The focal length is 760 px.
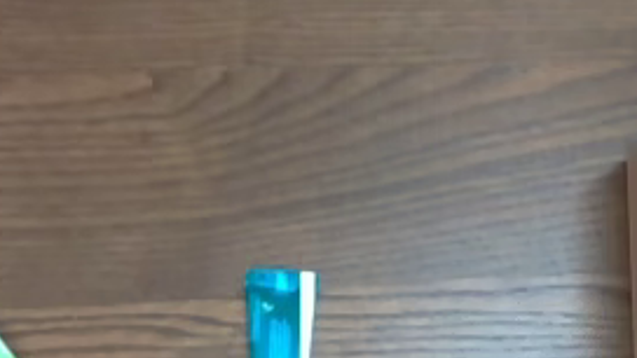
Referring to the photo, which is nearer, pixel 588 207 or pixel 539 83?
pixel 588 207

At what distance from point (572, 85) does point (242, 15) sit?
180 millimetres

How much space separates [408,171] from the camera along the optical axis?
386 millimetres

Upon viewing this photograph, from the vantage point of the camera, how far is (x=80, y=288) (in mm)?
375

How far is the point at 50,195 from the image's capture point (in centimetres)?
39.5

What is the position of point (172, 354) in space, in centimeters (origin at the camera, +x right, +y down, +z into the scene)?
(-6.6, 8.1, 35.9)

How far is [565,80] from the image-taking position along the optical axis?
0.401m

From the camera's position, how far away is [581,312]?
0.350 metres

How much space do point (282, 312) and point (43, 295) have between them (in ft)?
0.368

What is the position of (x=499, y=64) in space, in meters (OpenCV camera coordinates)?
(0.098, -0.062, 0.407)

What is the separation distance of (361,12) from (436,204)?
11.7cm

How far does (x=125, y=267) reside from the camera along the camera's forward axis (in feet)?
1.239

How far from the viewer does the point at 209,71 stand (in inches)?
16.42

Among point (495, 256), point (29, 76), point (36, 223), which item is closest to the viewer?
point (495, 256)

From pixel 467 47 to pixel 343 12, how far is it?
0.069 meters

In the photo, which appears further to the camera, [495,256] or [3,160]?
[3,160]

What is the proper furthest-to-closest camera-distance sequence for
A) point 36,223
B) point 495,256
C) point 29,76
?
point 29,76 → point 36,223 → point 495,256

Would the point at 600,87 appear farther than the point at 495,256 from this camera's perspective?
Yes

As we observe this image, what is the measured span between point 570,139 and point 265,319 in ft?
0.591

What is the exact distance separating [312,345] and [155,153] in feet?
0.411

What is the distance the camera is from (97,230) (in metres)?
0.386

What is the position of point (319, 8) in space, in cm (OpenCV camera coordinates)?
(0.3, -9.1, 42.8)

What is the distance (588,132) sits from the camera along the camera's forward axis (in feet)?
1.273
